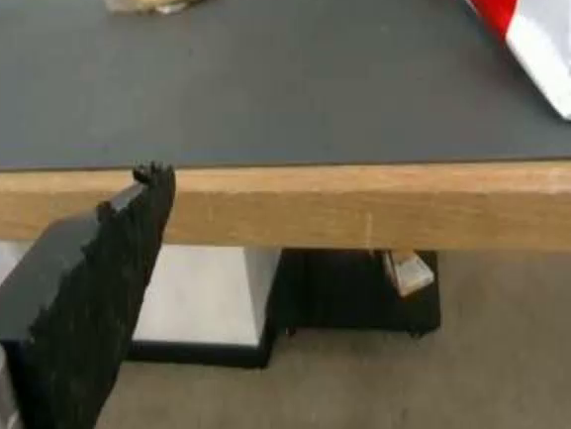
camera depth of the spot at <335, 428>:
1084 millimetres.
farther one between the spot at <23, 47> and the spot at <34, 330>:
The spot at <23, 47>.
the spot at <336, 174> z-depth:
212 millimetres.
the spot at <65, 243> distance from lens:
92 millimetres.
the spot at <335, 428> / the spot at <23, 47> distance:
872 millimetres.
